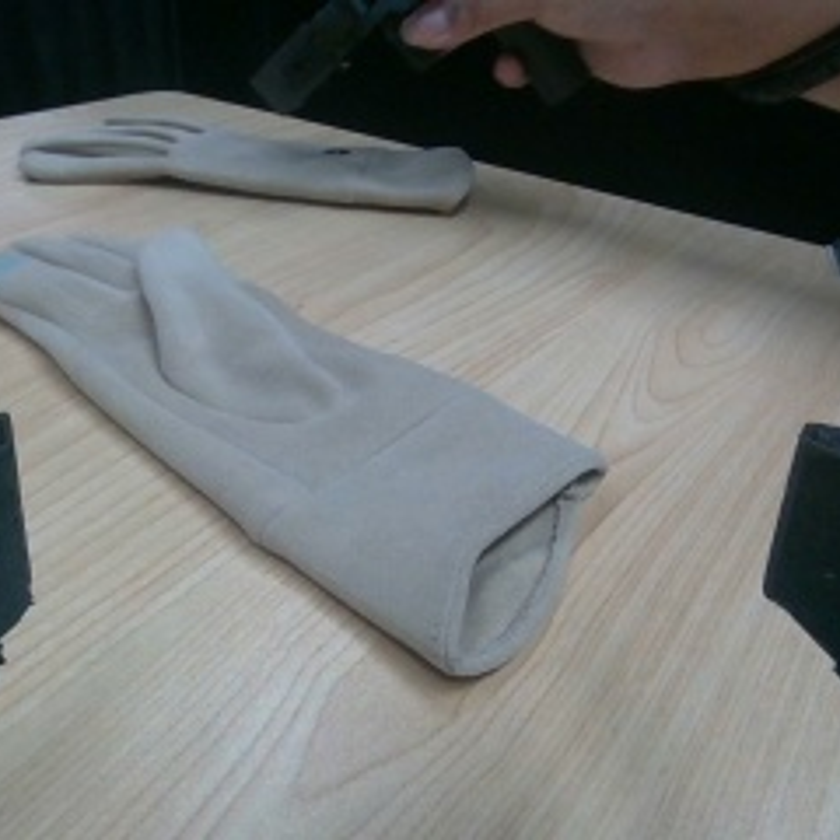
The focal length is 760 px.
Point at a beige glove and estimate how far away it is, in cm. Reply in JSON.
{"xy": [138, 148], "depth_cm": 42.2}
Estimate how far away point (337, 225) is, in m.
0.371
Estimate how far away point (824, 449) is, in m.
0.082
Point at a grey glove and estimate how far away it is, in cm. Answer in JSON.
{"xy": [379, 474], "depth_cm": 21.2}
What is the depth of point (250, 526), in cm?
19.3
